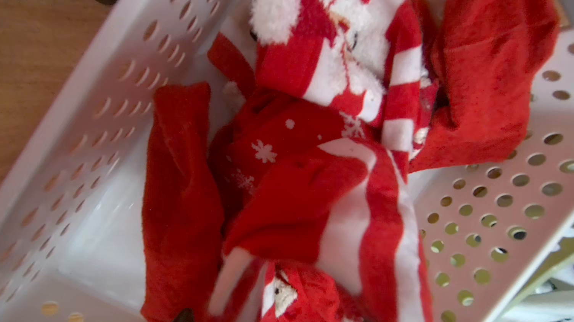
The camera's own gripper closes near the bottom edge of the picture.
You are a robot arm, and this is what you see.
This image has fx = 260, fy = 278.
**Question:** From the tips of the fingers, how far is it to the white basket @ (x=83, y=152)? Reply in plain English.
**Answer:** Measured at the fingertips, my distance to the white basket @ (x=83, y=152) is 3.7 in.

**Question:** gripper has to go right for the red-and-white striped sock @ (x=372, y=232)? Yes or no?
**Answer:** Yes.

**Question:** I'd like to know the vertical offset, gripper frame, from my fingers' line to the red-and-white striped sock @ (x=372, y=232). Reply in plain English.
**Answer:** Measured in the wrist cam image, the red-and-white striped sock @ (x=372, y=232)'s vertical distance from the end effector's aim line is 1.4 in up.

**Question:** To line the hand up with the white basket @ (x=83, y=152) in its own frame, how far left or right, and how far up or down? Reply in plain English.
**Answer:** To line the gripper up with the white basket @ (x=83, y=152) in its own frame, it should move 2.8 in left and 2.0 in up.

